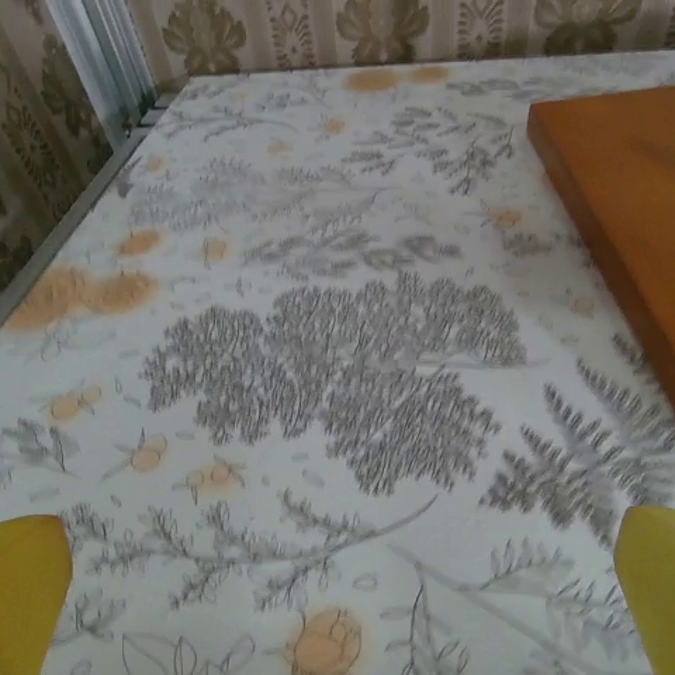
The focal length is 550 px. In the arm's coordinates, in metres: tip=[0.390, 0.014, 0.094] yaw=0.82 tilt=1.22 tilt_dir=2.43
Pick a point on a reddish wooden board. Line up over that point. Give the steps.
Reddish wooden board: pixel (664, 239)
Going straight down, the gripper lands at: (373, 658)
Error right in the picture ~ 0.126 m
Error up in the picture ~ 0.139 m
Picture right, in the arm's axes = (cos(yaw), sin(yaw)) = (cos(0.82), sin(0.82)) = (0.682, 0.731)
Picture up, in the arm's axes = (-sin(yaw), cos(yaw)) = (-0.731, 0.682)
Move = error right * picture right + error up * picture up = 0.126 * (0.682, 0.731) + 0.139 * (-0.731, 0.682) = (-0.016, 0.187) m
New position = tip + move = (0.390, 0.014) + (-0.016, 0.187) = (0.374, 0.201) m
Length of the move = sqrt((-0.016)**2 + 0.187**2) = 0.188 m
Lined up before moving (within 0.02 m)? 0.188 >= 0.02, so no
